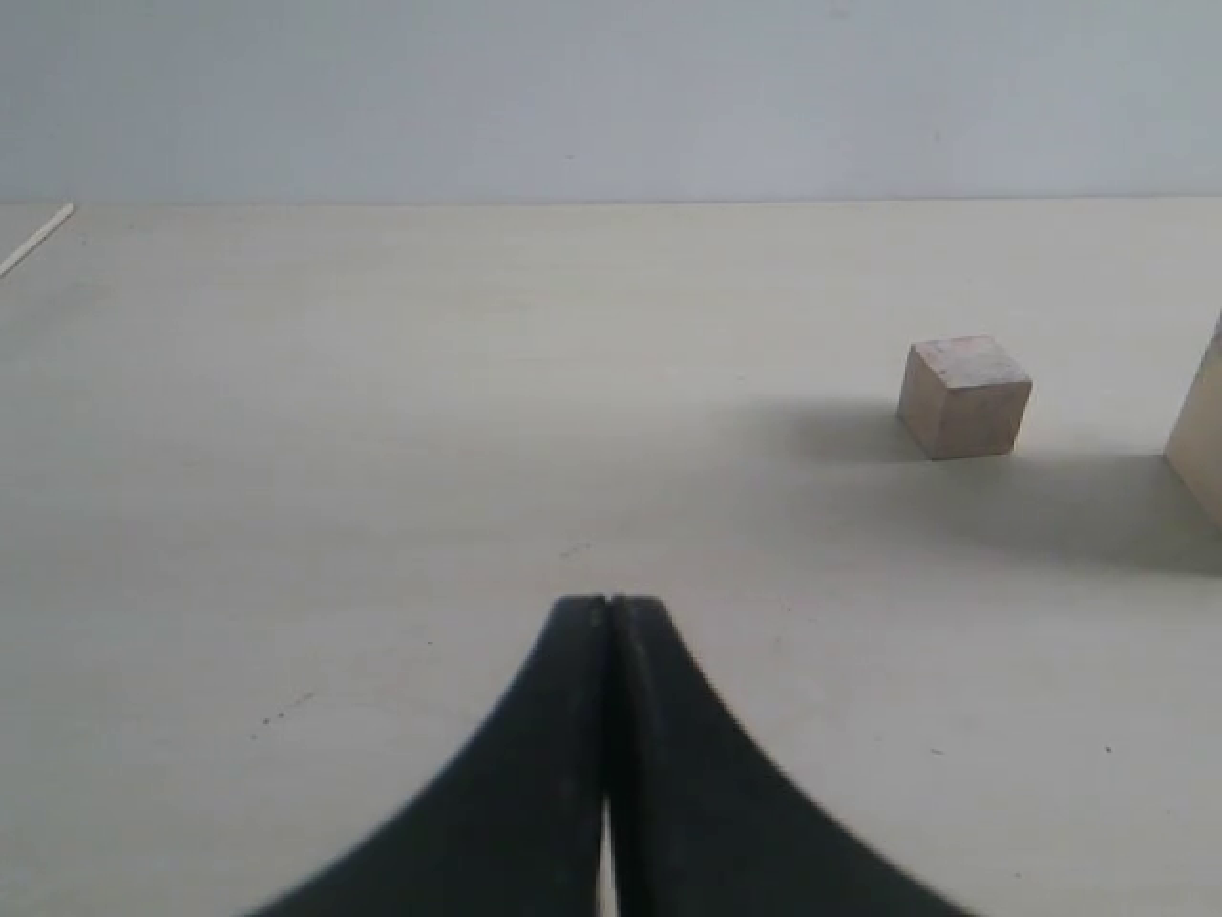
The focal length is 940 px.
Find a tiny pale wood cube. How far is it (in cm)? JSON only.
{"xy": [965, 392], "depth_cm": 40.9}
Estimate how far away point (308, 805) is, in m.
0.293
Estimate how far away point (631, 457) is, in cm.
43.2
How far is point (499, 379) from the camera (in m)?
0.487
